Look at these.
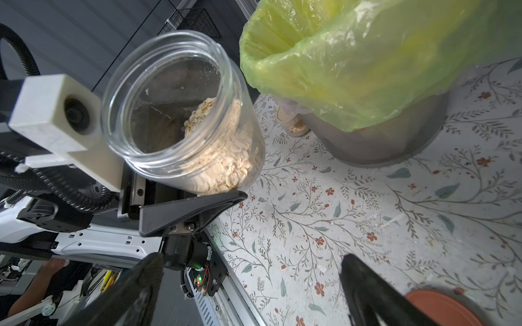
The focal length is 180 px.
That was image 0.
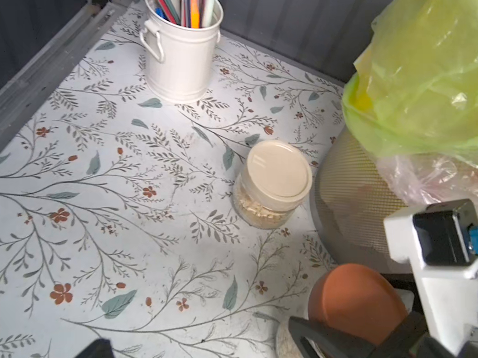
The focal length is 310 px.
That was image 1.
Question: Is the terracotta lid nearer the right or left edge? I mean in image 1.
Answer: right

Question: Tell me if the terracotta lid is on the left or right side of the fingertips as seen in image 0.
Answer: right

